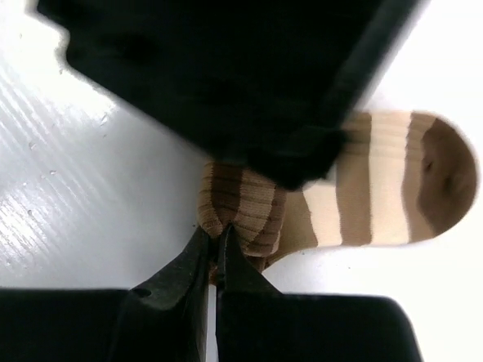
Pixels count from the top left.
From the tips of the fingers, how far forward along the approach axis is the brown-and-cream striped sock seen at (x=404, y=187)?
Something like 47 mm.

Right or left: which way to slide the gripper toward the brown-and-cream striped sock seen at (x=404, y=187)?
Should be right.

